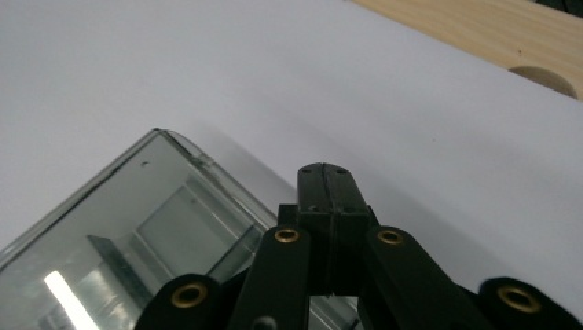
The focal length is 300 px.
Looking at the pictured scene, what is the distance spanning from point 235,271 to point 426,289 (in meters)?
0.119

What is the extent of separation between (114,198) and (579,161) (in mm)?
266

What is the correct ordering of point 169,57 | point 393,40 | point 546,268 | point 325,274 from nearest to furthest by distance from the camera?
point 325,274, point 546,268, point 393,40, point 169,57

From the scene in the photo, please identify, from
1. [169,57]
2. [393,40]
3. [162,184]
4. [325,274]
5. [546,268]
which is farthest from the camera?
[169,57]

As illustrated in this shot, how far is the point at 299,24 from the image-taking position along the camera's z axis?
0.228 metres

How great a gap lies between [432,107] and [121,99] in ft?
0.707

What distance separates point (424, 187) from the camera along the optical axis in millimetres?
164

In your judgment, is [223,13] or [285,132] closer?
[285,132]

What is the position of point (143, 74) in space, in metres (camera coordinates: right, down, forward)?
(-0.112, -0.070, 0.226)

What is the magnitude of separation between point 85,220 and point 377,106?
194 millimetres

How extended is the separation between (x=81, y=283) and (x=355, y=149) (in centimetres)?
17.3

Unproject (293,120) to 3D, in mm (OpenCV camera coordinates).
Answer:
(2, -30, 193)

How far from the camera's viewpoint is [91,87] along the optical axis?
0.748ft

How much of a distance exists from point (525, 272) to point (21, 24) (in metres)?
0.423

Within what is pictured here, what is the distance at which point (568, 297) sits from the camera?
0.134 m

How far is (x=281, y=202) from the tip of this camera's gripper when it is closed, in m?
0.061

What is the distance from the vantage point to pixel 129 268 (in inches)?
6.50

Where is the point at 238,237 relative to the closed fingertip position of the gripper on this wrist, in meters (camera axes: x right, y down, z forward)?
(-0.038, 0.031, 0.053)

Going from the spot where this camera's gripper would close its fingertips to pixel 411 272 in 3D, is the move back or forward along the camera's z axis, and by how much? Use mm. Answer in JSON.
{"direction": "back", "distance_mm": 52}

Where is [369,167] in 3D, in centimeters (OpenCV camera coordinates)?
(4.6, 0.1, 17.3)

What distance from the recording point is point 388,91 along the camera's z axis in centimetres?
19.3

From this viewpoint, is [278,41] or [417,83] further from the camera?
[278,41]

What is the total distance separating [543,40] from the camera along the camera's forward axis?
0.717ft

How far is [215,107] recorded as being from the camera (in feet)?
0.672

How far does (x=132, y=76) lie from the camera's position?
0.746 feet

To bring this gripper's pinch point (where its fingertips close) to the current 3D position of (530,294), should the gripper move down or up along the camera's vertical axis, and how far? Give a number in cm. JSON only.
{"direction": "down", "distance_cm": 1.7}

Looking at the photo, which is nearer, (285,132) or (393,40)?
(285,132)
